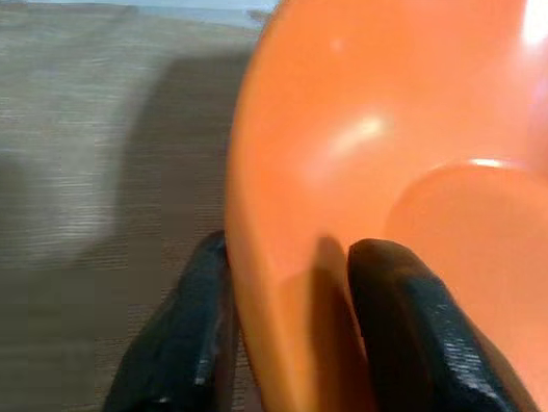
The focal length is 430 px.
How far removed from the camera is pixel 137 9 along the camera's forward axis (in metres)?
0.245

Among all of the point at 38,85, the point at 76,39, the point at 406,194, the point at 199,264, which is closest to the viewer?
the point at 199,264

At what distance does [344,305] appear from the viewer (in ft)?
0.304

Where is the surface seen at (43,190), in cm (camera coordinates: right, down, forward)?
(-8.1, -0.5, 14.6)

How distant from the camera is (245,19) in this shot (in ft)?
0.820

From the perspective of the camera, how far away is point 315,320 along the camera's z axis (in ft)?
0.260

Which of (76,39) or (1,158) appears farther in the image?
(76,39)

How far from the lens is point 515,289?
0.125 m

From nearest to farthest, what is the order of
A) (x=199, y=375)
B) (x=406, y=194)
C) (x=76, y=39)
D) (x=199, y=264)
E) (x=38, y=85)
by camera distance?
(x=199, y=375)
(x=199, y=264)
(x=406, y=194)
(x=38, y=85)
(x=76, y=39)

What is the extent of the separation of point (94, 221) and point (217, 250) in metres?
0.075

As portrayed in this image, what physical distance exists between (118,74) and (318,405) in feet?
0.585

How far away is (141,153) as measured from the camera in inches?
6.41

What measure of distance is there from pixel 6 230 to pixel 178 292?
0.309 ft

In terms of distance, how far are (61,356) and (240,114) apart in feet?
0.266

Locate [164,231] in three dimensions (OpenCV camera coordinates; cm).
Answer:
(-3.7, 0.9, 14.0)

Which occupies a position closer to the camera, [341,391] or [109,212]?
[341,391]

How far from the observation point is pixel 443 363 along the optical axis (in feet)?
0.196

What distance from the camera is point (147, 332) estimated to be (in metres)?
0.066

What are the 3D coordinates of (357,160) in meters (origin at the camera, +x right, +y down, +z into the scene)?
(0.025, -0.013, 0.127)

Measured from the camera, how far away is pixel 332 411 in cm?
6.8

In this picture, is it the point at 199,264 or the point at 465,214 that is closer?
the point at 199,264

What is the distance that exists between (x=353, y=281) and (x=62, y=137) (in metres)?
0.131
